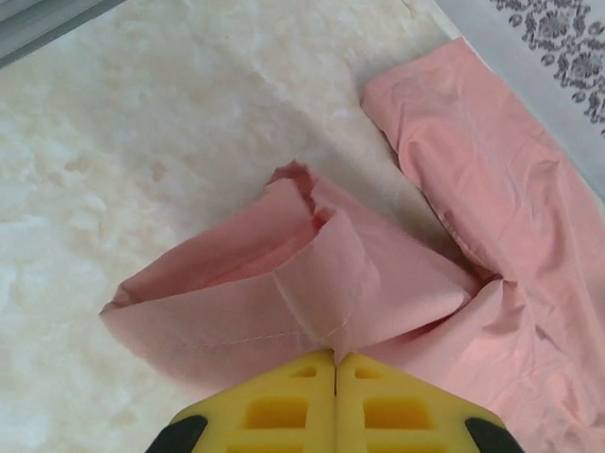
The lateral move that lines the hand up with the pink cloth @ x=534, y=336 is 175 mm right.
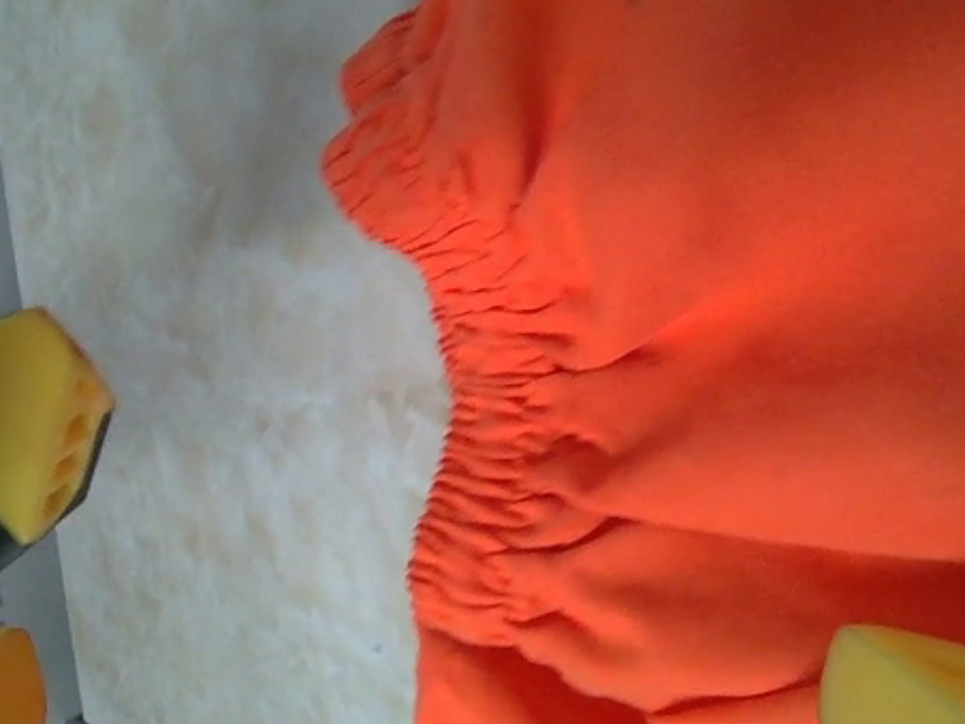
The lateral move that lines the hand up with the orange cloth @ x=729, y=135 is 47 mm right.
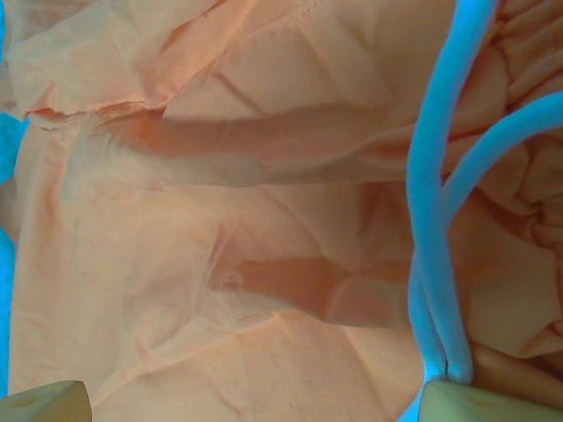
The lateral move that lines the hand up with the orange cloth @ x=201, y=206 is 22 mm left.
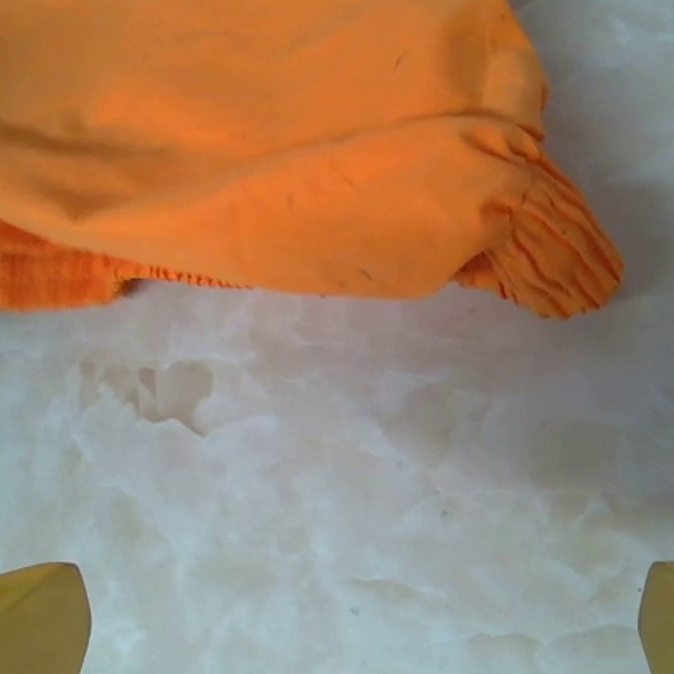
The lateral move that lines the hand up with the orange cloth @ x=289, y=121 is 24 mm left.
